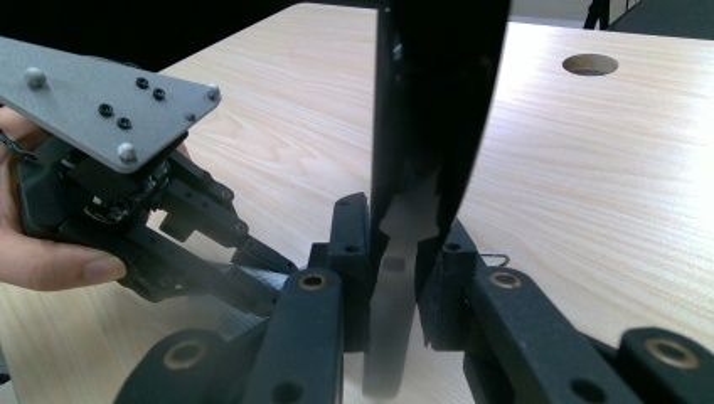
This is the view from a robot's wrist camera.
<question>Estimate how far from the lens the spot at column 287, row 169 is. [mm]</question>
<answer>~334 millimeters</answer>
<question>Which of the spot at column 24, row 388 and the spot at column 187, row 147 is the camera farther from?</question>
<answer>the spot at column 187, row 147</answer>
<question>distance from camera to the spot at column 216, row 29? [mm]</question>
<answer>~778 millimeters</answer>
<question>Judging from the image, how far is the spot at column 125, row 125 from the spot at column 157, row 285? [mm]</question>
<answer>~76 millimeters</answer>
<question>Which is closer: the spot at column 157, row 285, the spot at column 125, row 125?</question>
<answer>the spot at column 125, row 125</answer>
<question>Depth of the spot at column 367, row 244 from the viewer? [mm]</question>
<answer>~82 millimeters</answer>
<question>Please give distance of the spot at column 287, row 169 from the spot at column 187, row 147. [mm]</question>
<answer>~135 millimeters</answer>
<question>For the log: distance between the spot at column 216, row 29 and the spot at column 367, row 244? [mm]</question>
<answer>~848 millimeters</answer>
